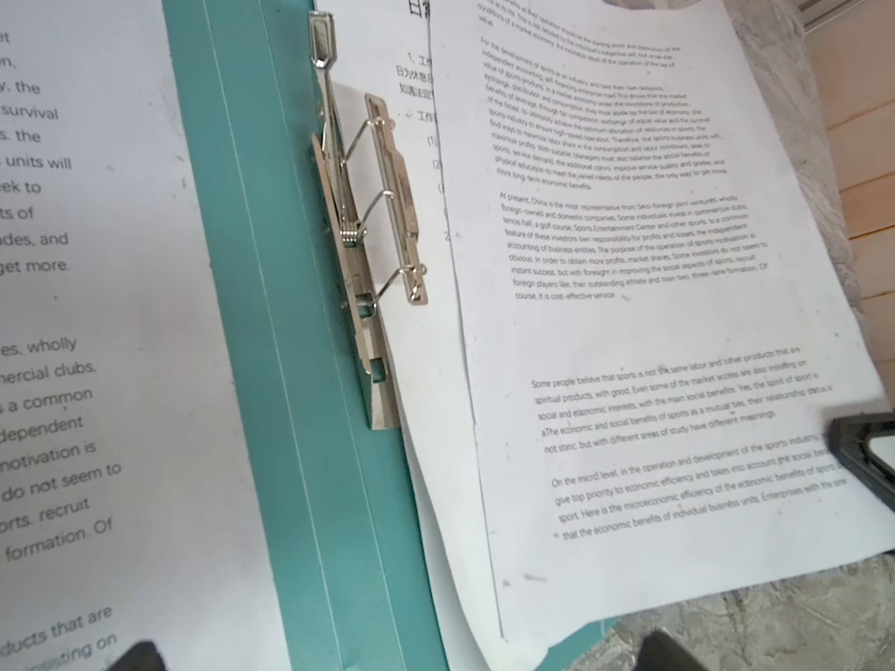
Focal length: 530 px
**From the camera's view, to reach the teal folder at [246, 285], which way must the bold heading at [419, 9] travel horizontally?
1: right
2: left**
2

**In this photo, would you say the teal folder at [246, 285] is down or up from the bold heading at [419, 9]?
1: up
2: down**
2

